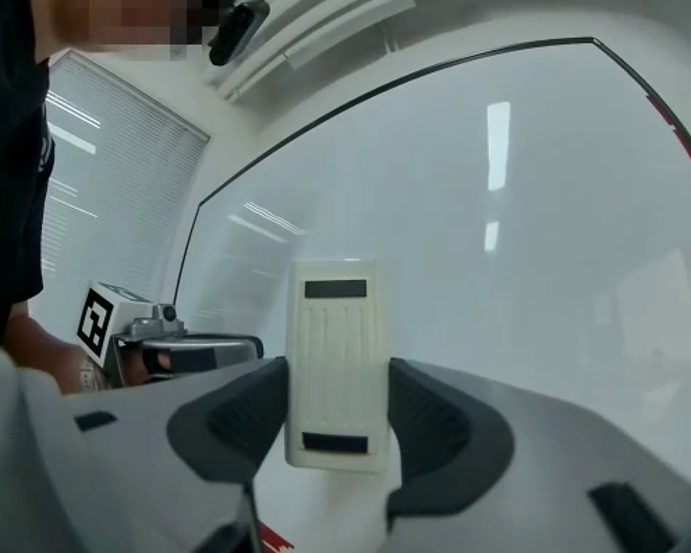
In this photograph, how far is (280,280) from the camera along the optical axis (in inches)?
13.50

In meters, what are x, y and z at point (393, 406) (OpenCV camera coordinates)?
(0.022, 0.059, 0.088)

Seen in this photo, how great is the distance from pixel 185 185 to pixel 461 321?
4.560 ft

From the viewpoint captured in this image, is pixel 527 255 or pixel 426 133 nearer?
pixel 527 255

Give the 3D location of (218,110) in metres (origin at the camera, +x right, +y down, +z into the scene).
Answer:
(-0.883, -1.137, 1.053)

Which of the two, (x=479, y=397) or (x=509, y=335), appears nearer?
(x=479, y=397)

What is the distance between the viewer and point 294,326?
10.3 cm

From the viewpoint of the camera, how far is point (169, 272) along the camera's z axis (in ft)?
2.932

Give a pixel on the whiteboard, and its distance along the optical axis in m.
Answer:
[517,250], 0.180 m

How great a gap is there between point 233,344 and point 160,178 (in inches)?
49.96

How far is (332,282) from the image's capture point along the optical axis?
106 millimetres

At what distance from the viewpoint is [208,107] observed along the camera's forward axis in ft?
3.270

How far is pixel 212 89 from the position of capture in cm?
99.2

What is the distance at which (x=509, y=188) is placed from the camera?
189mm

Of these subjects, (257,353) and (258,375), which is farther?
(257,353)

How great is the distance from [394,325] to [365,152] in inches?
10.41

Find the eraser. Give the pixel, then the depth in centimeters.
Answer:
[336,360], 9.9 centimeters

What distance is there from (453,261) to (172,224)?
1276mm

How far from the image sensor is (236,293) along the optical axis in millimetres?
410
